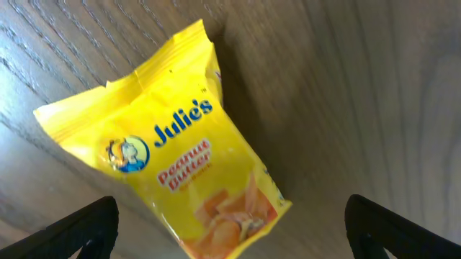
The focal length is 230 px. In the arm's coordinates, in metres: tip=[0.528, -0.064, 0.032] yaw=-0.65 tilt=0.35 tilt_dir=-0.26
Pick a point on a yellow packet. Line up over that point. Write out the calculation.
Yellow packet: at (180, 165)
Spot straight below the gripper: (220, 200)
Offset right in the image ≈ -0.017 m
Offset up in the image ≈ 0.022 m
Image right, in the arm's axes = (cos(yaw), sin(yaw)) = (cos(-0.65), sin(-0.65)) = (0.796, -0.605)
Image up, in the arm's axes = (-sin(yaw), cos(yaw)) = (0.605, 0.796)
Move = offset right × image right + offset up × image up = -0.017 × (0.796, -0.605) + 0.022 × (0.605, 0.796) = (0.000, 0.028) m
Target = tip + move = (0.528, -0.064) + (0.000, 0.028) = (0.528, -0.036) m
Length of the move = √(0.000² + 0.028²) = 0.028 m
Lined up already (within 0.02 m)? 0.028 ≥ 0.02, so no
